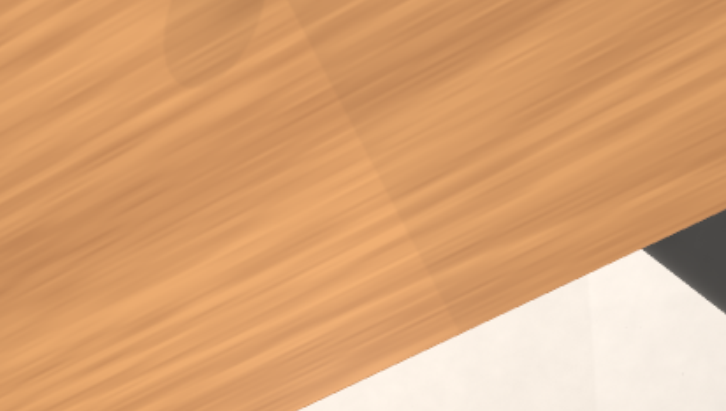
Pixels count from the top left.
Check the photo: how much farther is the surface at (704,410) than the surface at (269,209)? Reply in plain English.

The gap is 4ft.

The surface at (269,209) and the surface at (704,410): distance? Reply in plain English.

Roughly 5ft.

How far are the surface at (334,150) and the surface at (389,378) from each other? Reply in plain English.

I get 4ft.

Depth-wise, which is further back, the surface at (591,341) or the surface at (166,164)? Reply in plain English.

The surface at (591,341) is the farther one.

